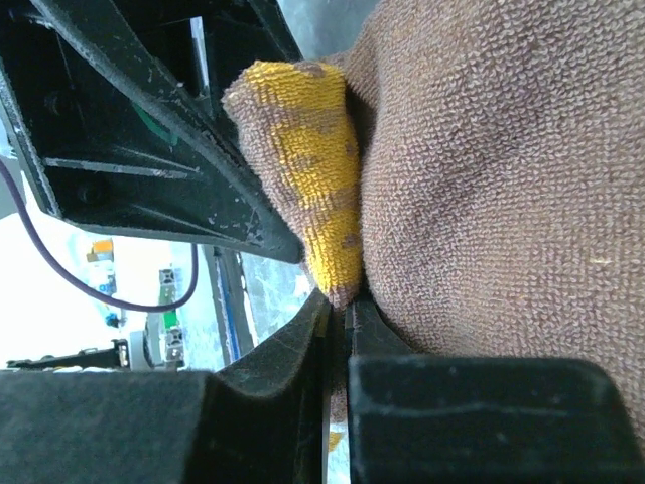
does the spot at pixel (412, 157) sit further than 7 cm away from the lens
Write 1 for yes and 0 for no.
1
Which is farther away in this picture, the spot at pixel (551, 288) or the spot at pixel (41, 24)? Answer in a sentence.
Of the spot at pixel (551, 288) and the spot at pixel (41, 24), the one sitting further away is the spot at pixel (41, 24).
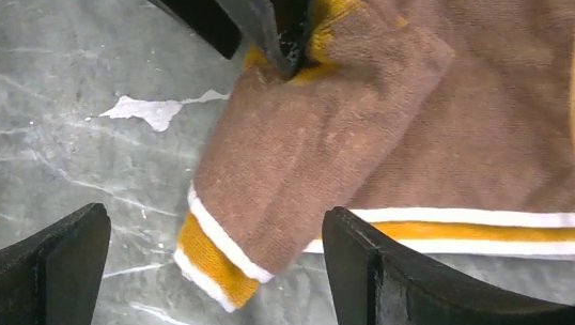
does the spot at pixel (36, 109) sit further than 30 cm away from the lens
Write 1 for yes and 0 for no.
0
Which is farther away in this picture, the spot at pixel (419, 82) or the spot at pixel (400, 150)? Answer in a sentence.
Of the spot at pixel (419, 82) and the spot at pixel (400, 150), the one sitting further away is the spot at pixel (400, 150).
